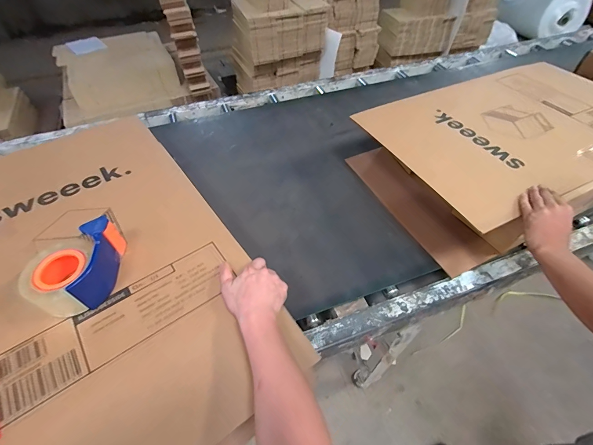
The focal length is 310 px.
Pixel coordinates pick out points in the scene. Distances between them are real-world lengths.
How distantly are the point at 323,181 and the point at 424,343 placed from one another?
962mm

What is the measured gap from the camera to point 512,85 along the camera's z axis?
0.970 metres

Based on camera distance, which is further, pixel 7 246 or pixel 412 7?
pixel 412 7

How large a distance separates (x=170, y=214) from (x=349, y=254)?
421 millimetres

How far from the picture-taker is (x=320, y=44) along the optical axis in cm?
193.8

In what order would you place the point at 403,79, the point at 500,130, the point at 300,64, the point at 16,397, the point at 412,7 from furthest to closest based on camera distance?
the point at 412,7, the point at 300,64, the point at 403,79, the point at 500,130, the point at 16,397

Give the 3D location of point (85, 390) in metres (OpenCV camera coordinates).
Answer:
(-0.288, 0.229, 0.424)

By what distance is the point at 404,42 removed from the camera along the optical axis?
2356mm

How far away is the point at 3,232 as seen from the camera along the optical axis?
1.927 feet

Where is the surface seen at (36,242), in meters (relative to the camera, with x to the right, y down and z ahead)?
(-0.484, 0.036, 0.578)

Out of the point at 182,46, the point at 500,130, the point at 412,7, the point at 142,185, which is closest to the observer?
the point at 142,185

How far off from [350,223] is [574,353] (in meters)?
1.422

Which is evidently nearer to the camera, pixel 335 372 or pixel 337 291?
pixel 337 291

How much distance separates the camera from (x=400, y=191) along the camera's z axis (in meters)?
0.904

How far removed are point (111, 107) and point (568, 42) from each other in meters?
2.532

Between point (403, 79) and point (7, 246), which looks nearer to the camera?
point (7, 246)

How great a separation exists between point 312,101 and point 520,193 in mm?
791

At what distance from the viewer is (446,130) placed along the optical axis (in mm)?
814

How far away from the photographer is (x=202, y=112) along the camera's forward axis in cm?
119.5

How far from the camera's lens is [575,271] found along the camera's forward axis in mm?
496

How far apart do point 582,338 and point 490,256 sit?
47.40 inches

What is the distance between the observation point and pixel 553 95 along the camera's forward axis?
937 millimetres

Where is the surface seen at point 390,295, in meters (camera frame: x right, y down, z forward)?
(0.216, 0.167, 0.713)
